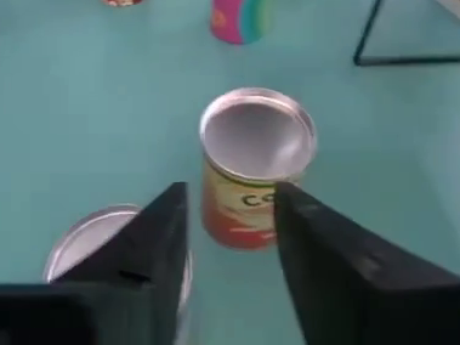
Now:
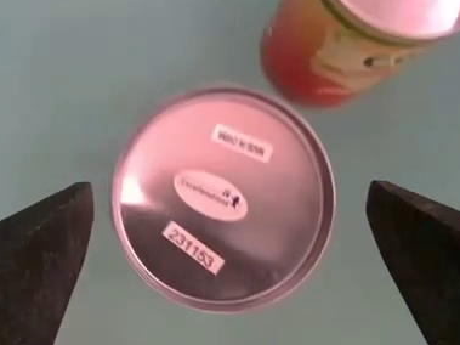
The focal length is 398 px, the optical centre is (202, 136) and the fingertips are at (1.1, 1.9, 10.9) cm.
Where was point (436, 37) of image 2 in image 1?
[288, 175]
